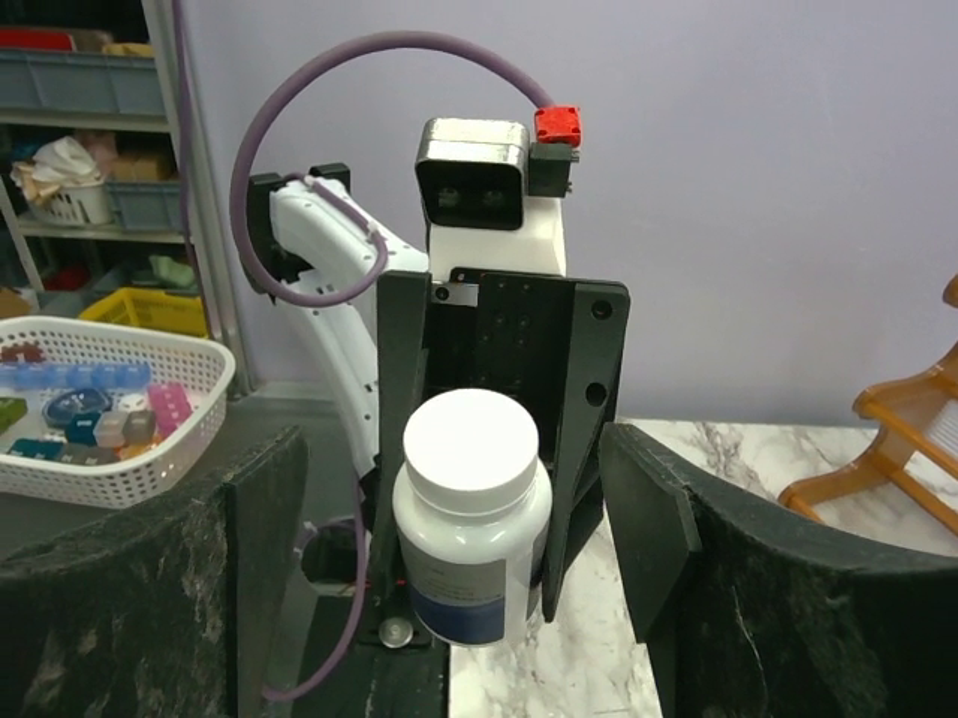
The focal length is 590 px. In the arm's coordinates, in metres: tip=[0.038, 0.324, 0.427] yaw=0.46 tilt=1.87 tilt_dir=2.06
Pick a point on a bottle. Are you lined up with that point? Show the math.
Bottle: pixel (472, 516)
Going straight down, the gripper lands at: (451, 478)
Error right in the image: about 0.006 m
Error up in the image: about -0.003 m
Image right, in the arm's axes = (cos(yaw), sin(yaw)) = (cos(0.46), sin(0.46)) = (0.896, 0.444)
Image up, in the arm's axes = (-sin(yaw), cos(yaw)) = (-0.444, 0.896)
Move = error right * image right + error up * image up = 0.006 * (0.896, 0.444) + (-0.003) * (-0.444, 0.896) = (0.007, 0.000) m
New position = tip + move = (0.038, 0.324) + (0.007, 0.000) = (0.045, 0.324) m
Length of the move = sqrt(0.007^2 + 0.000^2) = 0.007 m
Lined up (within 0.02 m)? 0.007 < 0.02, so yes
